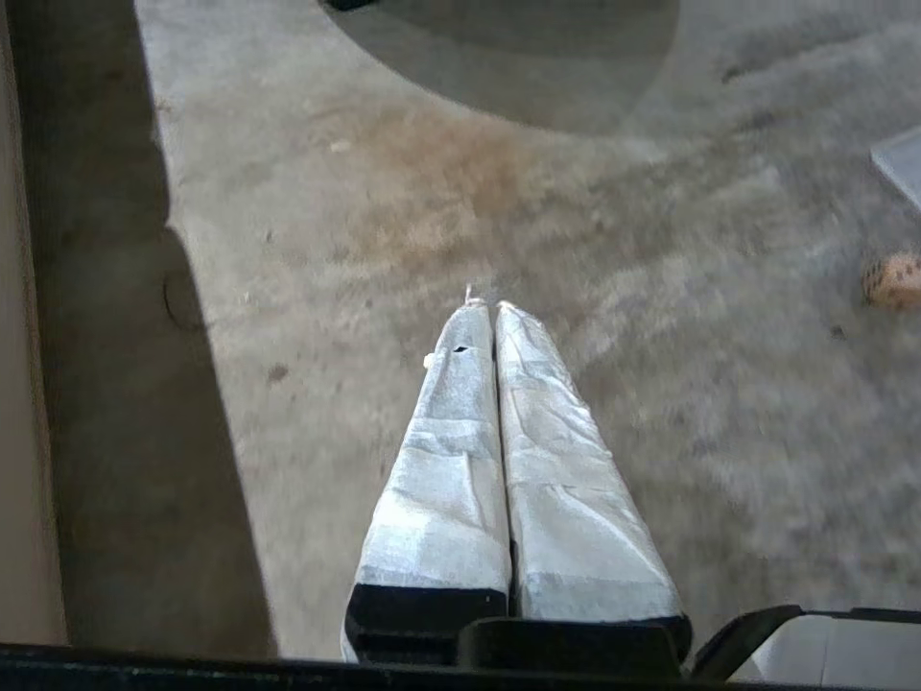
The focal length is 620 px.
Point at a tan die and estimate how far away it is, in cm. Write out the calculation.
Pixel: (895, 278)
Opposite edges: (889, 254), (902, 308)
Span in the image = sqrt((902 - 889)**2 + (308 - 254)**2) = 56 px
Actual span ~ 6.7 cm
Depth = focal length * actual span / span in the image = 620 * 6.7 / 56 = 74.2 cm
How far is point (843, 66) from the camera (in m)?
0.921
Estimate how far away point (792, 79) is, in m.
0.913
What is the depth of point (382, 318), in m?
0.773
